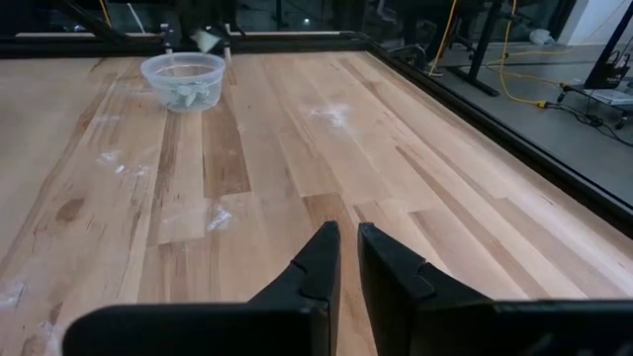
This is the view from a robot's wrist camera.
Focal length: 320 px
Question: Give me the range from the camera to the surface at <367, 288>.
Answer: 0.09 m

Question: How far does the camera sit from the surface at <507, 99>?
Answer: 2.79 m

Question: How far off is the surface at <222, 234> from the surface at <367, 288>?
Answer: 0.20 m

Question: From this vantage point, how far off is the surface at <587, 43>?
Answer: 3.92 m

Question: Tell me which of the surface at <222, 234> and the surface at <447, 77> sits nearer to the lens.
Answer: The surface at <222, 234>

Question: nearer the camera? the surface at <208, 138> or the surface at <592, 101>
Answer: The surface at <208, 138>

